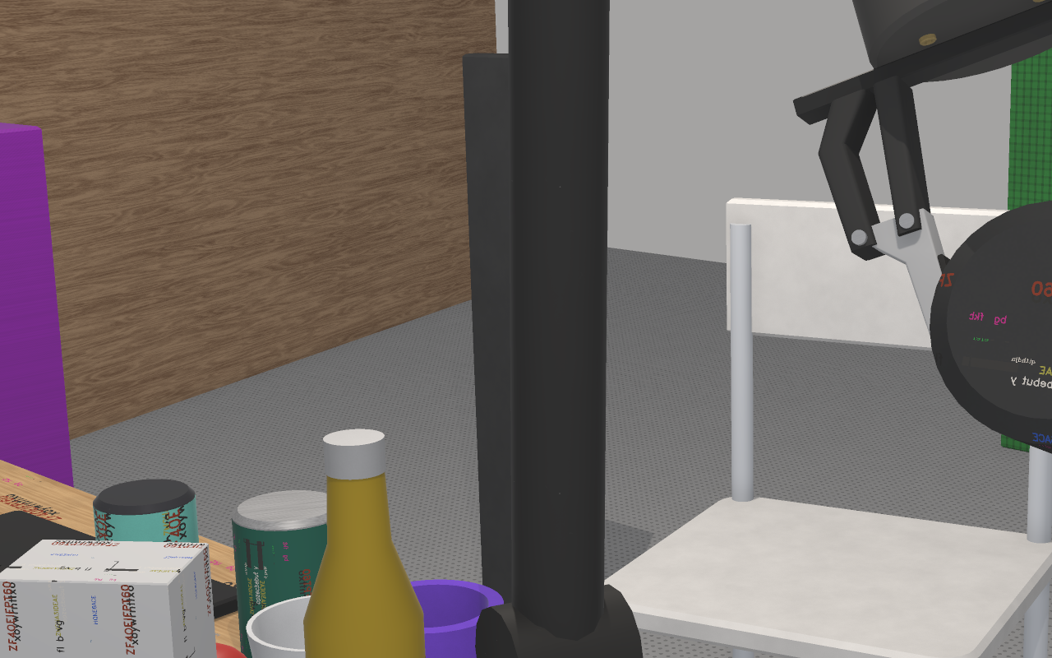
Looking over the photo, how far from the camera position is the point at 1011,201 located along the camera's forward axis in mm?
3916

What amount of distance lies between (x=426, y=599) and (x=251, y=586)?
120 mm

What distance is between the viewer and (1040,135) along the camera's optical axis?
12.590 ft

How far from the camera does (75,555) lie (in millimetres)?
898

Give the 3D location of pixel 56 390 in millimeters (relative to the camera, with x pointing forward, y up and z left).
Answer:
(2251, -79, 609)

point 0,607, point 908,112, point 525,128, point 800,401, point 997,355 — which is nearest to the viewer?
point 997,355

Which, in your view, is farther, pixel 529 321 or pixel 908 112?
pixel 529 321

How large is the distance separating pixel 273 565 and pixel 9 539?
381mm

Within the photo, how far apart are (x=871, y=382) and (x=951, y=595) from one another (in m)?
2.820

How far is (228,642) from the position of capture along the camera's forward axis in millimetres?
1201

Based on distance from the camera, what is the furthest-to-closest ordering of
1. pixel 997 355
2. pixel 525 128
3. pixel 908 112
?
pixel 525 128 > pixel 908 112 > pixel 997 355

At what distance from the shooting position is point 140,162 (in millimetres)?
4501

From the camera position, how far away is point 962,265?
17.70 inches

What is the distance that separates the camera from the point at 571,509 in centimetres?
83.3

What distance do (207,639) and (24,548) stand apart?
0.518 metres

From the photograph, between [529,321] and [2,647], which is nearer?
[529,321]

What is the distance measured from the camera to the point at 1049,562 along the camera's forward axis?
1.998 meters

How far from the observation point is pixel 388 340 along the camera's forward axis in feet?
17.629

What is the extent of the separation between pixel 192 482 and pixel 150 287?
0.790m

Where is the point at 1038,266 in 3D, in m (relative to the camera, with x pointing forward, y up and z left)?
(0.439, 0.016, -0.130)

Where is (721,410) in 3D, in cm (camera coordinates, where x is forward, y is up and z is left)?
(444.1, -20.9, -50.0)

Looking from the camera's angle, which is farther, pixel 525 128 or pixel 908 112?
pixel 525 128

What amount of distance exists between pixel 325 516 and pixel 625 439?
3113 mm
